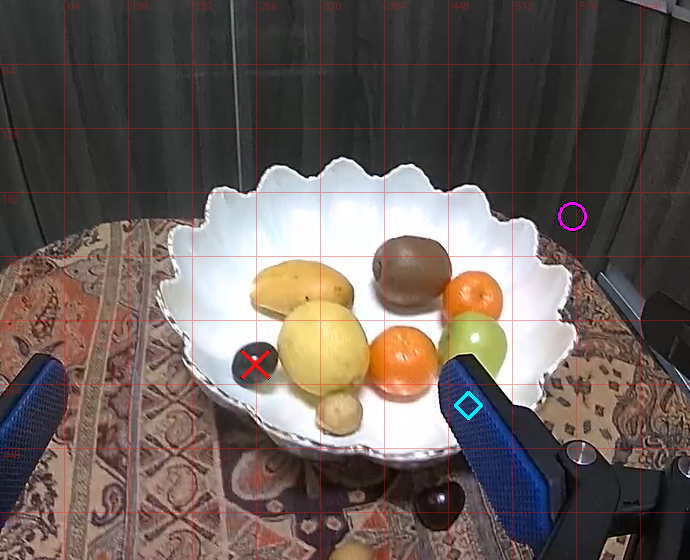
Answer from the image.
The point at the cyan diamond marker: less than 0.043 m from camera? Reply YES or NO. NO.
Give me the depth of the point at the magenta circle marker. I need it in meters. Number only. 0.580
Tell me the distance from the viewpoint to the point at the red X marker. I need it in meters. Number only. 0.261
